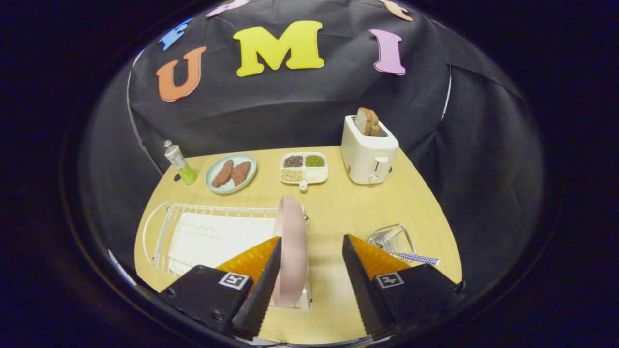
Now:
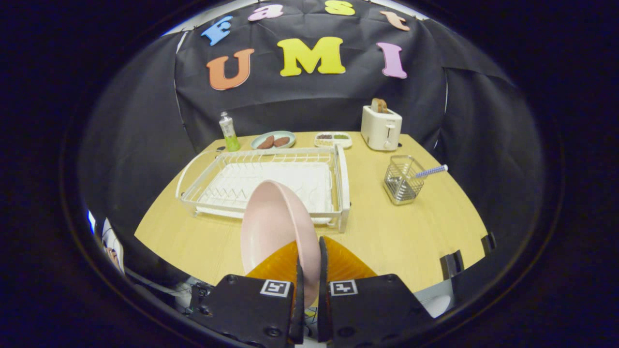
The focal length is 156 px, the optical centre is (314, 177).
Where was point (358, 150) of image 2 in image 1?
[334, 183]
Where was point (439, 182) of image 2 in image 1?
[428, 231]
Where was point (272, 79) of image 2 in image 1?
[228, 82]
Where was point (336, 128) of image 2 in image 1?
[310, 141]
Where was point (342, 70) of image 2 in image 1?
[320, 64]
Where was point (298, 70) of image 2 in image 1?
[259, 67]
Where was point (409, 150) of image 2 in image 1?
[399, 175]
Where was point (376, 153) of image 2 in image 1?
[359, 187]
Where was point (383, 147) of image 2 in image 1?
[368, 181]
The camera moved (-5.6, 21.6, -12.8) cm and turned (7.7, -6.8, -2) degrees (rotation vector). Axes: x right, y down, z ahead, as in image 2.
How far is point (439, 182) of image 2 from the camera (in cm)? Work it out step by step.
Same point in image 1: (428, 231)
Lens distortion: too large to triangulate
Depth by eye: about 39.6 cm
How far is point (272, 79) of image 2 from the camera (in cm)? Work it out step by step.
Same point in image 1: (228, 82)
Lens distortion: too large to triangulate
Depth by eye: about 64.6 cm
